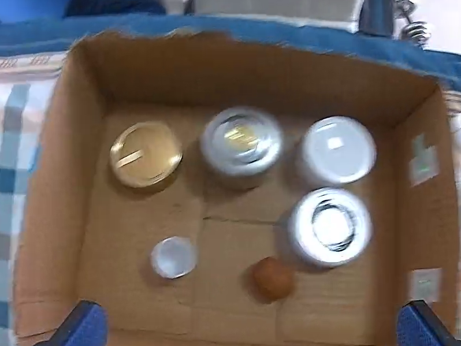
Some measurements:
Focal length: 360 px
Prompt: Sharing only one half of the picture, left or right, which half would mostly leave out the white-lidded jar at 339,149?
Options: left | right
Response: left

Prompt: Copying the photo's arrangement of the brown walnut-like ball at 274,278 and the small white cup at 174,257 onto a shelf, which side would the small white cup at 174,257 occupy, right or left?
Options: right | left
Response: left

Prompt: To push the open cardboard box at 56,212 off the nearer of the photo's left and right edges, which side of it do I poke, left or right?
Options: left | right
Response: right

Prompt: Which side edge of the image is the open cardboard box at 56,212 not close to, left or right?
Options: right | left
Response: right

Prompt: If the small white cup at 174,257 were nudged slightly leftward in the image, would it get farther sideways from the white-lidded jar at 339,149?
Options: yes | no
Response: yes

